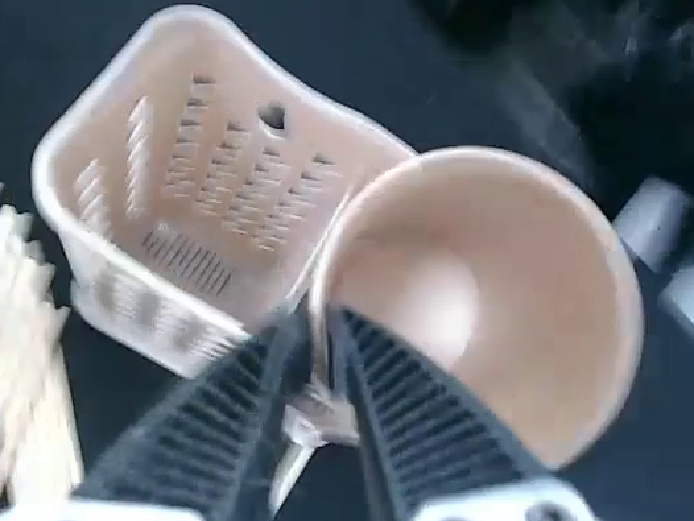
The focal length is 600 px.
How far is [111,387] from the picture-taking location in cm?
29.5

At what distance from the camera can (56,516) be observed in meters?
0.078

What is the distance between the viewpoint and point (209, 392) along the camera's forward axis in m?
0.105

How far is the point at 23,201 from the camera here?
298 millimetres

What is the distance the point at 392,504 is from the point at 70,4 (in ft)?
1.097

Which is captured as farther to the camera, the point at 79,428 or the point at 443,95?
the point at 443,95

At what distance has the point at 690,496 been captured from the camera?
39.9 cm

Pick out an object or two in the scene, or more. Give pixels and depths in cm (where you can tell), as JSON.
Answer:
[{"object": "beige slotted basket", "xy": [180, 186], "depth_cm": 30.5}, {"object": "paper cup", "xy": [483, 304]}]

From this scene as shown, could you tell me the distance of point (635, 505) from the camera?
0.384 m

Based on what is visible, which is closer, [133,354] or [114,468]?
[114,468]

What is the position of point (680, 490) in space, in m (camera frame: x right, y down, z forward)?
(0.220, 0.151, 0.398)

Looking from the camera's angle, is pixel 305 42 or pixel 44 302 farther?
pixel 305 42

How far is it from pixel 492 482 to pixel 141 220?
271mm

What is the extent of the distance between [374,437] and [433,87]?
0.338 m

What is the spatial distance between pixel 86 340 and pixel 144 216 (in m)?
0.069

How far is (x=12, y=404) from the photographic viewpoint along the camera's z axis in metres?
0.278

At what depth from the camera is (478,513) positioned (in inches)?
3.09

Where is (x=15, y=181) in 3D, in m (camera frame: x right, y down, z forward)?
(-0.163, -0.039, 0.297)
